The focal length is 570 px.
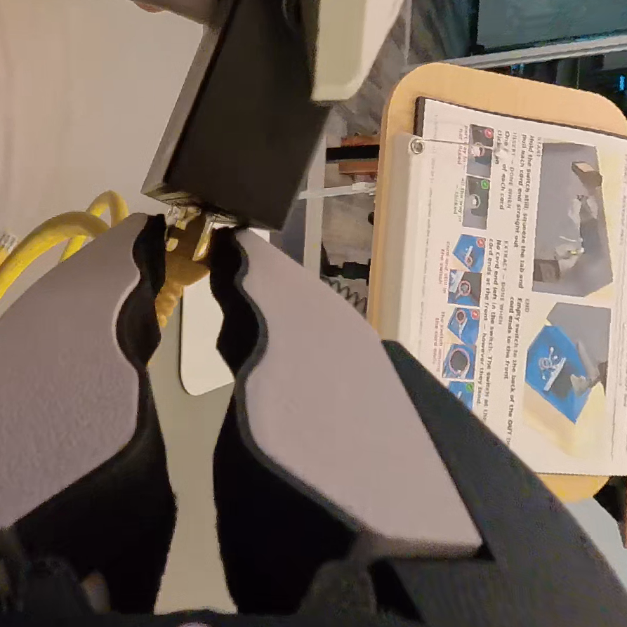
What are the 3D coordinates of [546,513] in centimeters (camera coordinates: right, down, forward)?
(2.5, 2.3, 7.6)

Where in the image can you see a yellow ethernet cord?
(179,256)

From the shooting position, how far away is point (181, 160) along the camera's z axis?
0.094 m

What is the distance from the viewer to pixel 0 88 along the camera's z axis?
27.5 centimetres

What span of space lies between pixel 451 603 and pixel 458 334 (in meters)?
0.424

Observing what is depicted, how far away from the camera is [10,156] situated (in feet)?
0.944

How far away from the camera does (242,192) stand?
0.102 metres

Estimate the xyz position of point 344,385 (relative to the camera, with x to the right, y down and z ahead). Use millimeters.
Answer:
(3, 10, 87)

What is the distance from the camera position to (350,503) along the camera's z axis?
0.232 ft

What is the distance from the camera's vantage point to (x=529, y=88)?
501 millimetres

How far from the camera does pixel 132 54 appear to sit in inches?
14.95

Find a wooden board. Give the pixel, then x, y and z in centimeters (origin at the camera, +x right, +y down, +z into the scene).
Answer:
(403, 179), at (6.0, -10.2, 43.7)

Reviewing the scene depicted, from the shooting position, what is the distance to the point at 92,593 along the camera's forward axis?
349 millimetres

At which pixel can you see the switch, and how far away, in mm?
(237, 103), 95 mm
